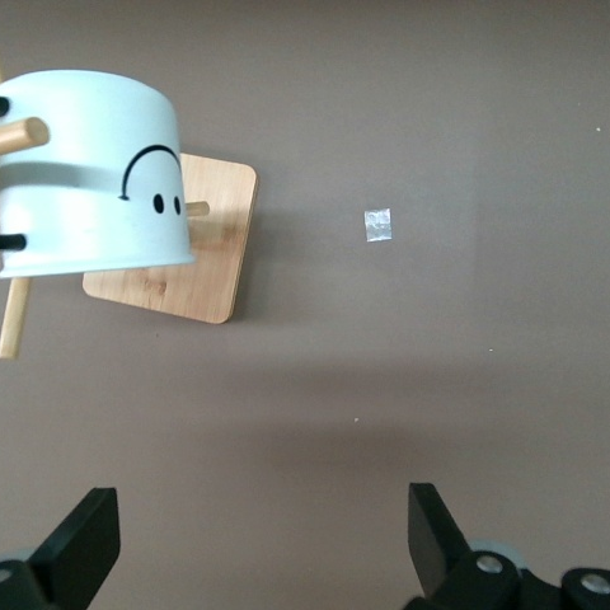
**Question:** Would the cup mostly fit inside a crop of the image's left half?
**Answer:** yes

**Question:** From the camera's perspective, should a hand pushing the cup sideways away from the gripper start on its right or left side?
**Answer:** right

